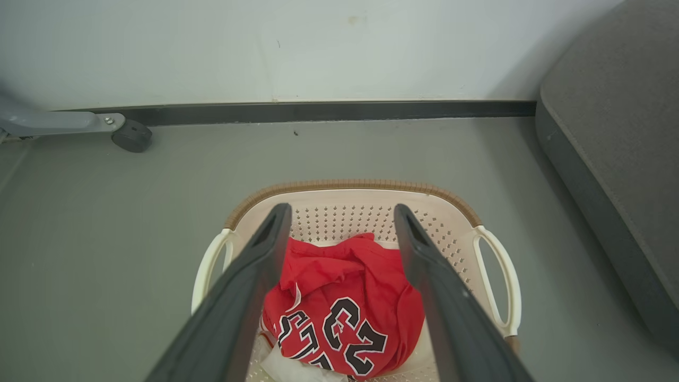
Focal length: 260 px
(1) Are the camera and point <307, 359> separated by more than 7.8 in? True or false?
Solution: True
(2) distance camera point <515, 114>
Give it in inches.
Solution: It's roughly 24.3 in from the lens.
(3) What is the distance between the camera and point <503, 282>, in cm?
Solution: Looks like 43.5 cm.
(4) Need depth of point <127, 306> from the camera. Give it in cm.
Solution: Roughly 36.5 cm from the viewpoint.
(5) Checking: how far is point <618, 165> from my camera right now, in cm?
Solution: Somewhere near 37.7 cm.
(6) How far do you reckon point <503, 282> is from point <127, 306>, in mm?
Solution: Somewhere around 599 mm.
